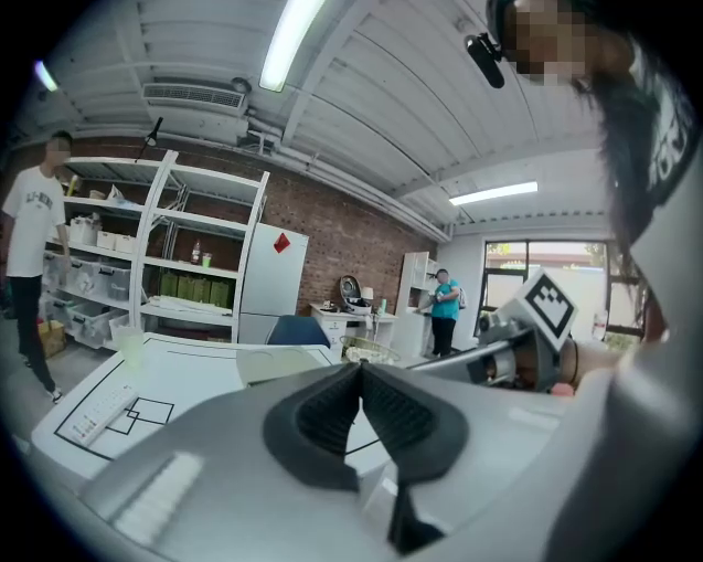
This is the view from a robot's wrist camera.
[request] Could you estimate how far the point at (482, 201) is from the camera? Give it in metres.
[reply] 2.29 m from the camera.
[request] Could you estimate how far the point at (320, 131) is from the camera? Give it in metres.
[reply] 1.66 m from the camera.
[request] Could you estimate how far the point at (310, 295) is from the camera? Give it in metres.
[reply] 2.34 m from the camera.
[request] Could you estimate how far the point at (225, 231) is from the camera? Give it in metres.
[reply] 1.53 m from the camera.
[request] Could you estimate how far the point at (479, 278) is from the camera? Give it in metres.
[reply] 3.08 m from the camera.
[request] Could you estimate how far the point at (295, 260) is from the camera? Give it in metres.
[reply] 1.60 m from the camera.
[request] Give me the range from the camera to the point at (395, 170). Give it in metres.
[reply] 2.21 m or so.
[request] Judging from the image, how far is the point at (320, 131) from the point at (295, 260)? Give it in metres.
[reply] Somewhere around 1.67 m.
